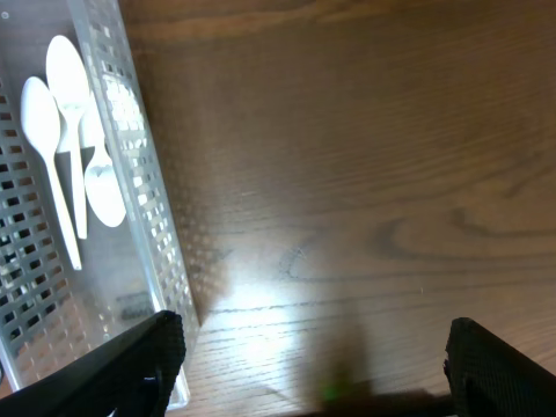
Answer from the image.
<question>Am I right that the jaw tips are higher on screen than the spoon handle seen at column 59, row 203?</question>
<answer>no</answer>
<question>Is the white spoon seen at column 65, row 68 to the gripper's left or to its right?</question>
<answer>left</answer>
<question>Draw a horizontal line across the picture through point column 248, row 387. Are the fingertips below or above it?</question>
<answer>above</answer>
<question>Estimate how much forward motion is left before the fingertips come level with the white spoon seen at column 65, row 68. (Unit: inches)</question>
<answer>9.6 in</answer>
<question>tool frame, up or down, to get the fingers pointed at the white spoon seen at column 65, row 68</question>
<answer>up</answer>
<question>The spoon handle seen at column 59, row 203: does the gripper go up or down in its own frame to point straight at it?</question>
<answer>down</answer>
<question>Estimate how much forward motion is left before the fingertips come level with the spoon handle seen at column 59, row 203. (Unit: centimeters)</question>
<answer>22.6 cm</answer>
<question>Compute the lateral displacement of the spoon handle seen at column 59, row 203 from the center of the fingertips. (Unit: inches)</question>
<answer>8.8 in left</answer>
